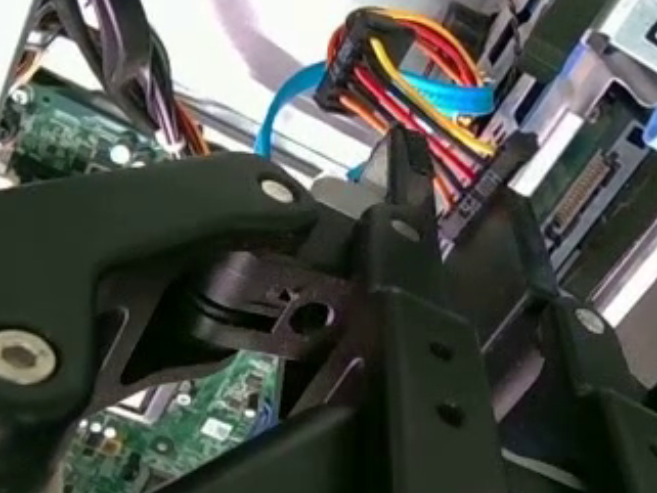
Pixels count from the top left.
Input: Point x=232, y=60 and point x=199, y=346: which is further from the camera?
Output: Point x=232, y=60
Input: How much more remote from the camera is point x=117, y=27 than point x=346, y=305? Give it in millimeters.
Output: 94 millimetres
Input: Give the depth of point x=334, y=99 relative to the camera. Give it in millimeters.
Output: 191 millimetres
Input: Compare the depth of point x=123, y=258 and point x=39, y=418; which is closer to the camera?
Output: Point x=39, y=418
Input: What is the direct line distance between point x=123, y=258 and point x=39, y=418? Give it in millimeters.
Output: 24 millimetres
